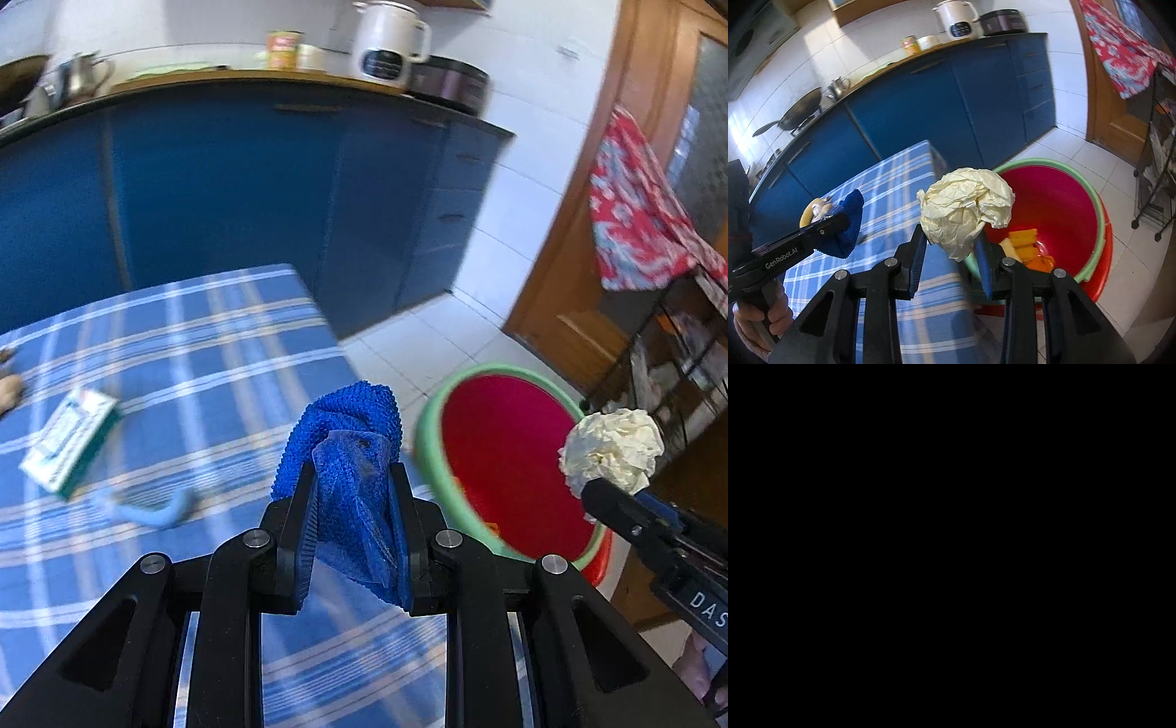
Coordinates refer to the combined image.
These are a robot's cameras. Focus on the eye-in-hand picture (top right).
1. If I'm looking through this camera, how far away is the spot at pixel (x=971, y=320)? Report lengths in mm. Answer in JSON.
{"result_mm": 150}
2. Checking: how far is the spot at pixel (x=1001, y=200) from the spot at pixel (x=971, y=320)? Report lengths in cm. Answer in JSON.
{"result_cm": 15.4}
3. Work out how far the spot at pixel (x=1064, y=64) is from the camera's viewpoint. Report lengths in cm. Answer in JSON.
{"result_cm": 73.6}
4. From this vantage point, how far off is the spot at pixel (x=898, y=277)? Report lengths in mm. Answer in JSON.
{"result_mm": 69}
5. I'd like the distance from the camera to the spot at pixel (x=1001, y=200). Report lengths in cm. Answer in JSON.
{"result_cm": 9.7}
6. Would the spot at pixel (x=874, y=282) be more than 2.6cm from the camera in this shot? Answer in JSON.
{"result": true}
